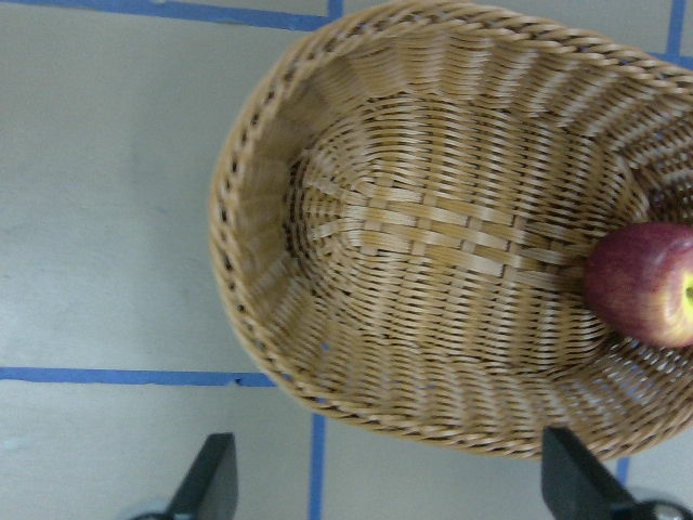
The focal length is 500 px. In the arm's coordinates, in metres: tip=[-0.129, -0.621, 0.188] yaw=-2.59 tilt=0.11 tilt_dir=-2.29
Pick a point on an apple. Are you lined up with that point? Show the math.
Apple: pixel (639, 270)
Where the gripper would land: (339, 327)
Offset right in the image ≈ 0.180 m
Offset up in the image ≈ 0.037 m
Image right, in the arm's axes = (cos(yaw), sin(yaw)) = (cos(-2.59), sin(-2.59)) = (-0.852, -0.524)
Image up, in the arm's axes = (-sin(yaw), cos(yaw)) = (0.524, -0.852)
Move = offset right × image right + offset up × image up = 0.180 × (-0.852, -0.524) + 0.037 × (0.524, -0.852) = (-0.134, -0.126) m
New position = tip + move = (-0.129, -0.621) + (-0.134, -0.126) = (-0.263, -0.747) m
Length of the move = √((-0.134)² + (-0.126)²) = 0.184 m
Lined up (within 0.02 m)? 0.184 ≥ 0.02, so no
